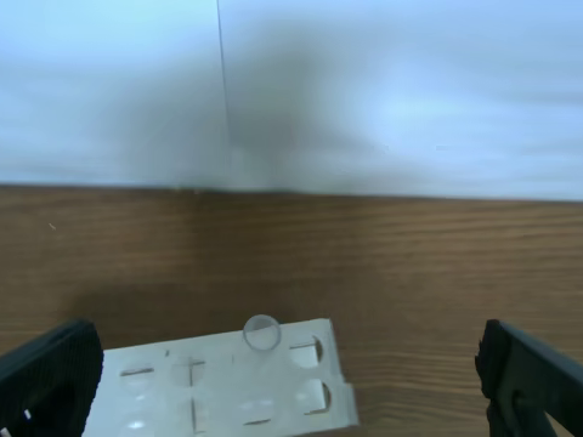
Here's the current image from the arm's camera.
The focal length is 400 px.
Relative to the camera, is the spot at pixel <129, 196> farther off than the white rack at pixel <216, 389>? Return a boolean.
True

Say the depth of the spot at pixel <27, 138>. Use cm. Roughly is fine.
28

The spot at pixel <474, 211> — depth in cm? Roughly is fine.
35

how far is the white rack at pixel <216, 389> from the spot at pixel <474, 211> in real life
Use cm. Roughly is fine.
27

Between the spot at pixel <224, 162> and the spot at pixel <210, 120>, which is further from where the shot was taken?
spot at pixel <224, 162>

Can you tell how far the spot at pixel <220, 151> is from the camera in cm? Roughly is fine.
30

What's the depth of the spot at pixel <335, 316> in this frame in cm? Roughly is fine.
30

